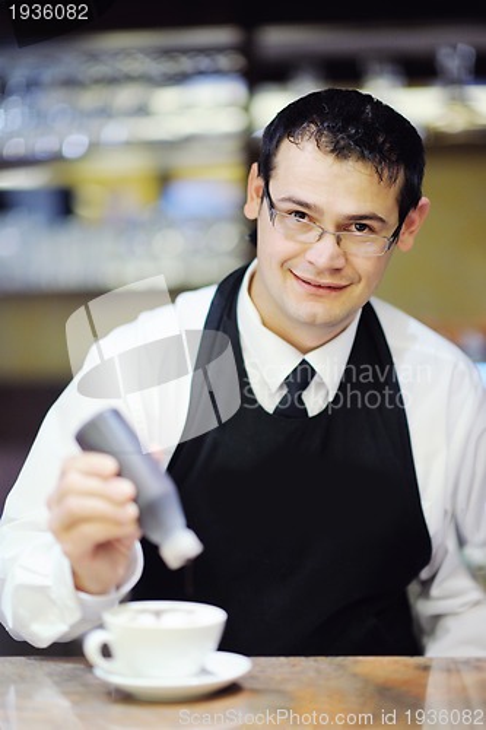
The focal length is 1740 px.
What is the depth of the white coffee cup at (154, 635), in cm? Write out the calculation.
Edge pixels: (84, 637), (219, 642)
Physical size ≈ 12.2 cm
Size in the image = √((219 − 84)² + (642 − 637)²) = 135 px
Depth = focal length × physical size ÷ size in the image = 1740 × 12.2 ÷ 135 = 157.2 cm
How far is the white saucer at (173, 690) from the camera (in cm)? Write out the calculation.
Edge pixels: (100, 680), (250, 660)
Physical size ≈ 13.8 cm
Size in the image = √((250 − 100)² + (680 − 660)²) = 151 px
Depth = focal length × physical size ÷ size in the image = 1740 × 13.8 ÷ 151 = 159.0 cm
